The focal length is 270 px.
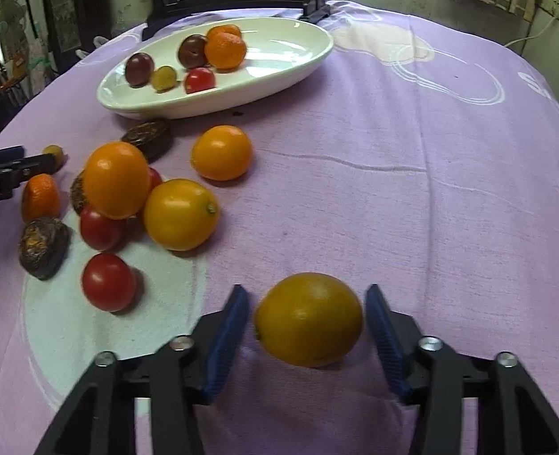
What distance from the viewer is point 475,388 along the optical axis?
56 millimetres

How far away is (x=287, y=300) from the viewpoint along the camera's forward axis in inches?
3.66

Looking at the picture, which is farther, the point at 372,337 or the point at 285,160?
the point at 285,160

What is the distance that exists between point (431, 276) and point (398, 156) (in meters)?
0.090

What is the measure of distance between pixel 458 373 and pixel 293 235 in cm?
10.5

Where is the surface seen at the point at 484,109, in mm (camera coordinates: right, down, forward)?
(203, -119, 200)

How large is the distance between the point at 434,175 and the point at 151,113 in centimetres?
20.8

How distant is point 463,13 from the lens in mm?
583

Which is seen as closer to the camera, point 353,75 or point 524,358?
point 524,358

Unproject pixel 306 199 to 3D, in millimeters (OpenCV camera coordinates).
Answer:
(15, -16, 158)

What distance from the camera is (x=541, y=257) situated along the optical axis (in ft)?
0.375

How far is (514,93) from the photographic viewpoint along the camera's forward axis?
0.719ft

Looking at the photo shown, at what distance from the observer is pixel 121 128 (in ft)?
0.713

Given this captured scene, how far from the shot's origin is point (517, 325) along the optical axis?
3.83 inches

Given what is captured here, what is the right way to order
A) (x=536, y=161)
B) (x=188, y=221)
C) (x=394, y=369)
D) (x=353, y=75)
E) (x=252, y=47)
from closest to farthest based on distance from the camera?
(x=394, y=369) → (x=188, y=221) → (x=536, y=161) → (x=353, y=75) → (x=252, y=47)

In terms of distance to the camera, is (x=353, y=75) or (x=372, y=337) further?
(x=353, y=75)

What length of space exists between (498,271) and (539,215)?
74 millimetres

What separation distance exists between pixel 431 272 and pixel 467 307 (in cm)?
2.7

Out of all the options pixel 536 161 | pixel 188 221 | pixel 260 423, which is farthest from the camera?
pixel 536 161

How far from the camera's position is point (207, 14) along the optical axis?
0.426 metres

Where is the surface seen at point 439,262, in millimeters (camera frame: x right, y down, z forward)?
(84, 19, 127)

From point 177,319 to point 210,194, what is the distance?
2.50 inches

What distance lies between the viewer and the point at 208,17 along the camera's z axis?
41.7 centimetres
